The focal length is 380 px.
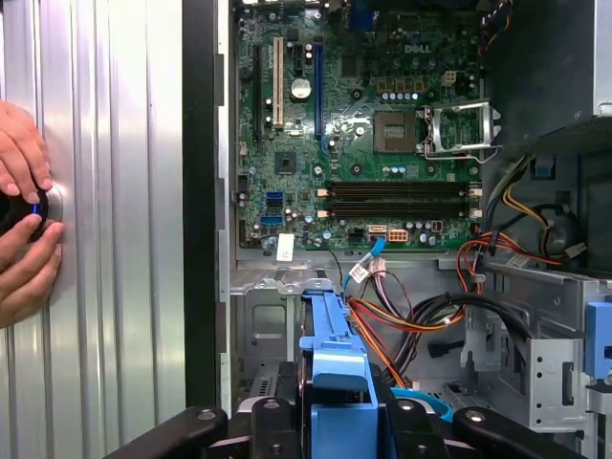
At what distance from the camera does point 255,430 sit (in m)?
0.095

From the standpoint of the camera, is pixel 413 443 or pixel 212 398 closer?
pixel 413 443

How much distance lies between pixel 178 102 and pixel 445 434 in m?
0.394

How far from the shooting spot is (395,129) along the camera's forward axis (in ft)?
1.261

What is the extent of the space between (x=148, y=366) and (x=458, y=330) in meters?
0.335

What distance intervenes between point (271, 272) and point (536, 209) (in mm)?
283

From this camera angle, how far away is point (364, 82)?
383 mm

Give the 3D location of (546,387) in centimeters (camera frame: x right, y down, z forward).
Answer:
(15.6, 9.9, 24.2)

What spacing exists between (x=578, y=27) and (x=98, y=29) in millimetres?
435

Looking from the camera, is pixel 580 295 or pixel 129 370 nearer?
pixel 580 295

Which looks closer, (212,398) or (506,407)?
(212,398)

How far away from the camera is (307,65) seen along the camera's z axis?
38.3 cm

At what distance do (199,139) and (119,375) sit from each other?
310 millimetres

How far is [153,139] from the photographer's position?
401mm

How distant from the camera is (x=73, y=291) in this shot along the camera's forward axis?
0.405 m

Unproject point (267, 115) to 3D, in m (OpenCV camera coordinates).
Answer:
(-0.039, -0.120, 0.380)

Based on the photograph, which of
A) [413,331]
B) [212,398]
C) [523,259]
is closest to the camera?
[212,398]

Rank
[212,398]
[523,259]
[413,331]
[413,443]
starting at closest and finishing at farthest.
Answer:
[413,443] < [212,398] < [413,331] < [523,259]

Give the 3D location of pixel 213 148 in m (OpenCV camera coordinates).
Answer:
(-0.056, -0.052, 0.228)

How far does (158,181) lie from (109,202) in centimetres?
5.8

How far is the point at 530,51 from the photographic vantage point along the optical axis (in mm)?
309

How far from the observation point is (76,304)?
1.329ft

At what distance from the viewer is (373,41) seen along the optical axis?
0.383 metres
